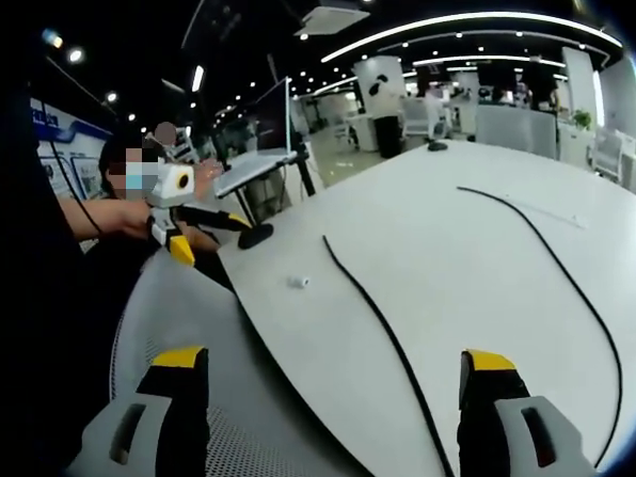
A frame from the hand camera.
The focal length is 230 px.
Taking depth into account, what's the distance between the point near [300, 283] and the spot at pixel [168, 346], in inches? 9.4
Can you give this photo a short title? Black cables on a white table
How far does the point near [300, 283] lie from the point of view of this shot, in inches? 14.9
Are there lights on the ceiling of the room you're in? Yes, there are bright lights on the dark ceiling.
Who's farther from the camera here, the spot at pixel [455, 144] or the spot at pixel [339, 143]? spot at pixel [339, 143]
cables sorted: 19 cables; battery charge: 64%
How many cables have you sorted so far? 19 cables
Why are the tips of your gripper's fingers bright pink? They aren't pink; the tips of my gripper's fingers are yellow.
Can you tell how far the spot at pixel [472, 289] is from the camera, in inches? 10.0
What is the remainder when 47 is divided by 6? 5
